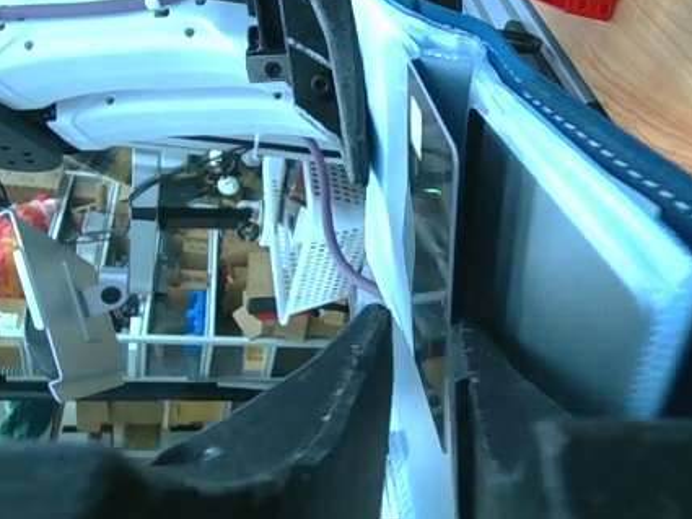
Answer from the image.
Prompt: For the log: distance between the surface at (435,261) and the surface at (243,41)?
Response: 26.6 cm

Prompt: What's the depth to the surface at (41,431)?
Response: 493.4 cm

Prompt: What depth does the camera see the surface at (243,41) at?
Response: 37.3 cm

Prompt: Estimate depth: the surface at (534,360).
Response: 11.2 cm

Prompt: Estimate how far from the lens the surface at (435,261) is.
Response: 14.5 cm

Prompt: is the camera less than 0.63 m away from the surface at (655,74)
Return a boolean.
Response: true

